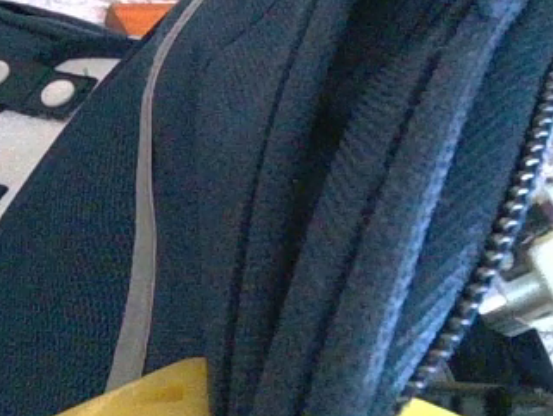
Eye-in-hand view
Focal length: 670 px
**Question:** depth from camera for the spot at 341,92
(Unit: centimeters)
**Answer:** Approx. 7.3 cm

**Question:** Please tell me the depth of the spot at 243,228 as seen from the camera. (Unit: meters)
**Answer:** Approx. 0.075 m

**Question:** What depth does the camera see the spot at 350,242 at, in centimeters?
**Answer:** Approx. 6.3 cm

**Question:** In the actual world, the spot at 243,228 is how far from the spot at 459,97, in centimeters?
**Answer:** Approx. 2.7 cm

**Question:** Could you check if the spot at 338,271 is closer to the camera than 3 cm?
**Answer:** No

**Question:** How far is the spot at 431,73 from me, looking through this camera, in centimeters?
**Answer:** Approx. 6.5 cm

